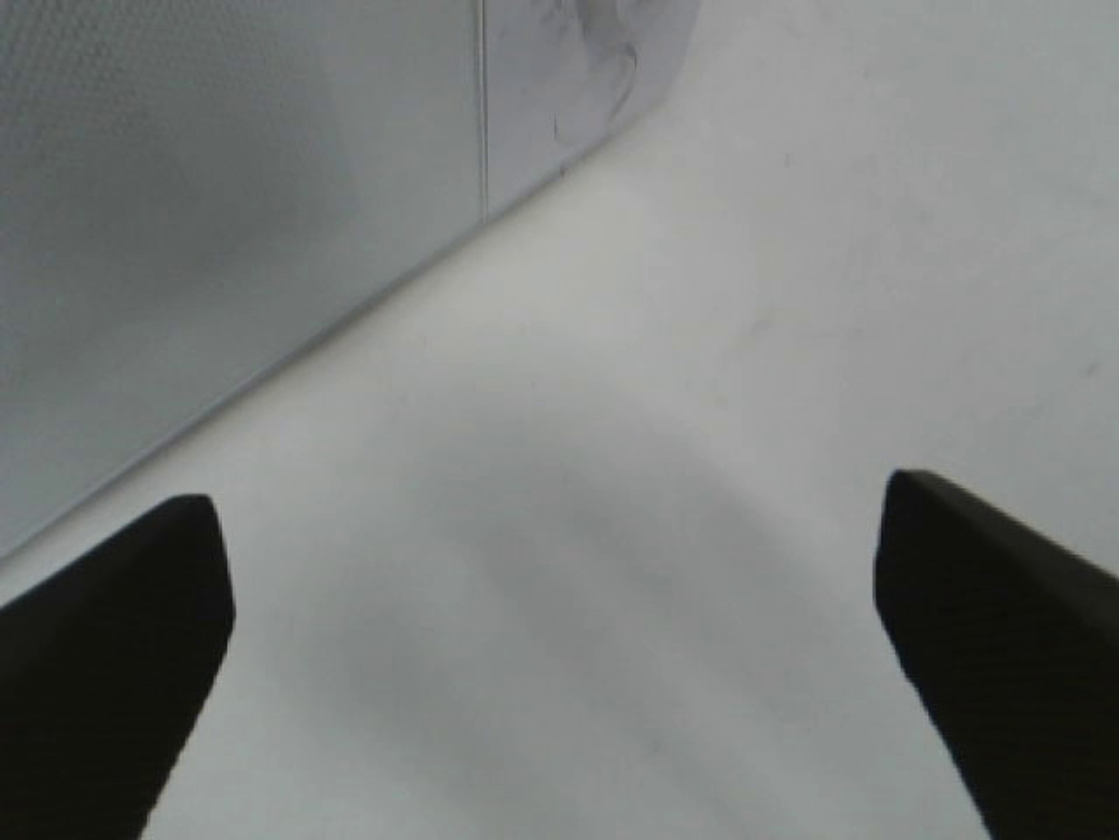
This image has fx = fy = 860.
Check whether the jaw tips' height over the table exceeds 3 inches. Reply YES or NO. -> YES
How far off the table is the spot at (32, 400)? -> It's 2.7 inches up.
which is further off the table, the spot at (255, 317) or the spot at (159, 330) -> It's the spot at (159, 330).
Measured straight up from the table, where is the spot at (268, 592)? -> Its height is 0.0 inches.
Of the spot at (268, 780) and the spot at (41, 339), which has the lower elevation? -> It's the spot at (268, 780).
